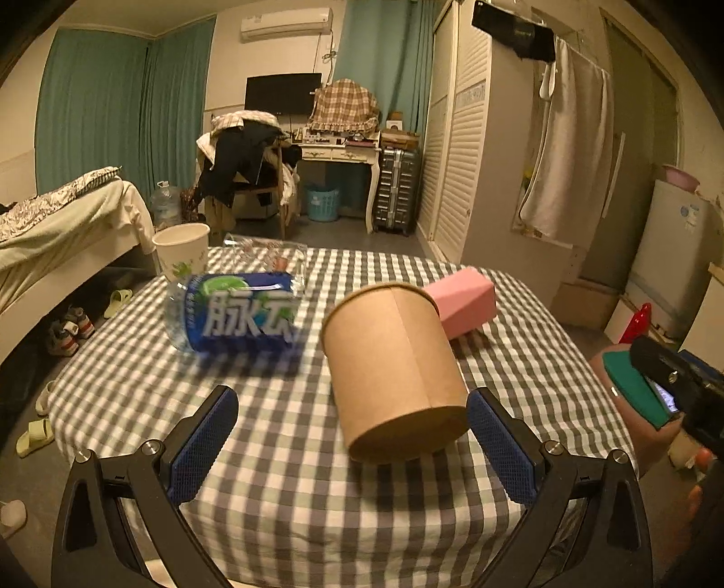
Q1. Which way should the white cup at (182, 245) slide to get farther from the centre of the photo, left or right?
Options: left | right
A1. left

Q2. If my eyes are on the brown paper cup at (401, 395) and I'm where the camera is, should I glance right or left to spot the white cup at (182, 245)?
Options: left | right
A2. left

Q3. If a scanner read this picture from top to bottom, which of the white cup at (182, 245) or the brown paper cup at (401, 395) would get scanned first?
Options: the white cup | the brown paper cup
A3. the white cup

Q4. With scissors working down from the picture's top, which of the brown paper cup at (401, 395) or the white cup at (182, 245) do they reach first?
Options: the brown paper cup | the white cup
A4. the white cup

